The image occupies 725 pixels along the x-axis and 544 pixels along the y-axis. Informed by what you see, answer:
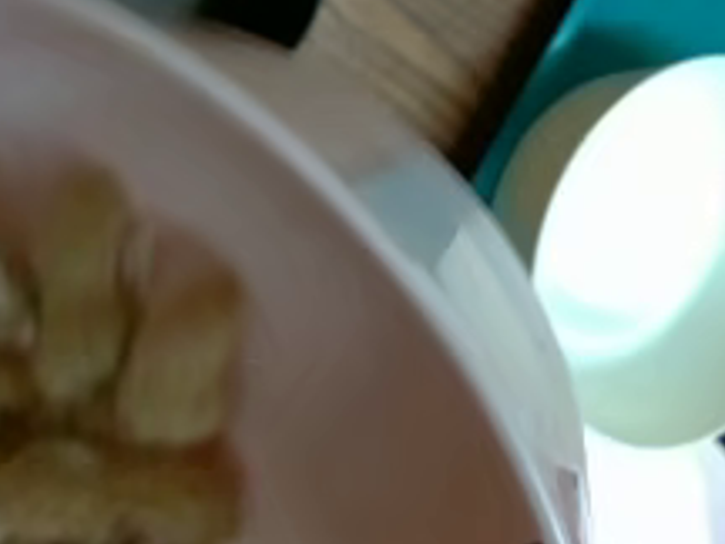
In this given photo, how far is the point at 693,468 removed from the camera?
0.386 metres

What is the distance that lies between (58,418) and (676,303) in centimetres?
27.6

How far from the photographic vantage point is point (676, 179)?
13.39 inches

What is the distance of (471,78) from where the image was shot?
1.024 feet

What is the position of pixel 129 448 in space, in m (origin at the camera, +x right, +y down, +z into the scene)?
(-0.023, 0.018, 0.122)

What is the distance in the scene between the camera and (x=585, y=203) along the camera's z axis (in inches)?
13.08

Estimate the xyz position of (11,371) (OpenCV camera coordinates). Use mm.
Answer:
(-34, 10, 120)

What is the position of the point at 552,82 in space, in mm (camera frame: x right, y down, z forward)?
(56, -56, 317)

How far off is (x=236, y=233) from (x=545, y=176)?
0.620ft

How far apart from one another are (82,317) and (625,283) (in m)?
0.260

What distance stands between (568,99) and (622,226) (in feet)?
0.183

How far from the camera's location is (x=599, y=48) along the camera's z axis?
323 mm

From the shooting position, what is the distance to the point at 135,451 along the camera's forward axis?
0.123 metres

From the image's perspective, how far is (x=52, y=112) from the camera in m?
0.114

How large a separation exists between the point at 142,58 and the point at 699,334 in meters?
0.281

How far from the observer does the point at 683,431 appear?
0.328 m

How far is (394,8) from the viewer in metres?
0.296
